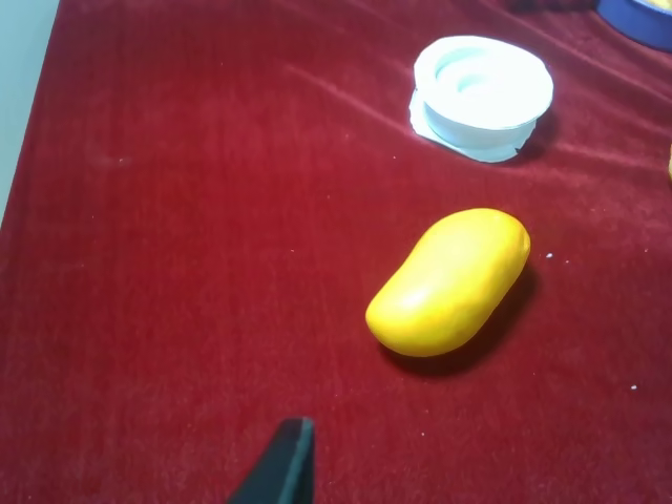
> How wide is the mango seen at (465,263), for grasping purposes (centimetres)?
around 5.6 cm
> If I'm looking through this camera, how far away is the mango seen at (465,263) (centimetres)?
around 35.2 cm
